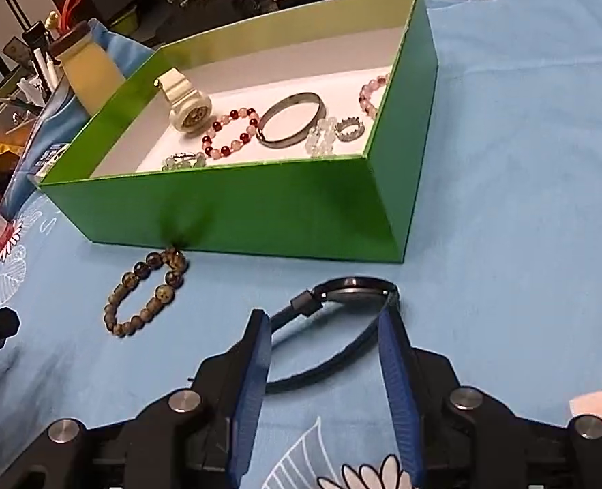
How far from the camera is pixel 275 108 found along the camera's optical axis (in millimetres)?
352

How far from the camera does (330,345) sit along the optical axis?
204mm

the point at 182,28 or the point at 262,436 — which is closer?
the point at 262,436

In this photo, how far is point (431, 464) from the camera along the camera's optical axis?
2.61 inches

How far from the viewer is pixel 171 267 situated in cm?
27.3

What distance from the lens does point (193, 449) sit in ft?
0.23

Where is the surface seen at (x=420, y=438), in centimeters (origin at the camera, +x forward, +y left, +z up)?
(7.2, -2.2, -3.8)

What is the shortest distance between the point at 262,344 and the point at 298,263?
13.6 centimetres

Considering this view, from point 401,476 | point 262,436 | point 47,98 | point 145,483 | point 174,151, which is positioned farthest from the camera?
point 47,98

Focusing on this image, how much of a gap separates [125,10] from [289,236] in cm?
355.0

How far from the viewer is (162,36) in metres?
1.71

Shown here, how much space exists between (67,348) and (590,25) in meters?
0.53

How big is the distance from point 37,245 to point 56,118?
0.19 meters

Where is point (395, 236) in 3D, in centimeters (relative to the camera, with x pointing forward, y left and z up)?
(20.1, -4.6, 0.3)

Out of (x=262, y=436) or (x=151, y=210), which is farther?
(x=151, y=210)

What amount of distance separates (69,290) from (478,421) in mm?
335

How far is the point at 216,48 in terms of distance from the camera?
37.5 centimetres

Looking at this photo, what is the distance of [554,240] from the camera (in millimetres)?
187

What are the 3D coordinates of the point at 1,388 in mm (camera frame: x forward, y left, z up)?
(273, 254, -126)

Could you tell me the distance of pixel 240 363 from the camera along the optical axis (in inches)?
3.79

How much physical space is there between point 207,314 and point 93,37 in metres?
0.49

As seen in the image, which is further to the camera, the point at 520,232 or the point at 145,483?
the point at 520,232

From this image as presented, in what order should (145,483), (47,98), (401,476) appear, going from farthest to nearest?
(47,98) → (401,476) → (145,483)
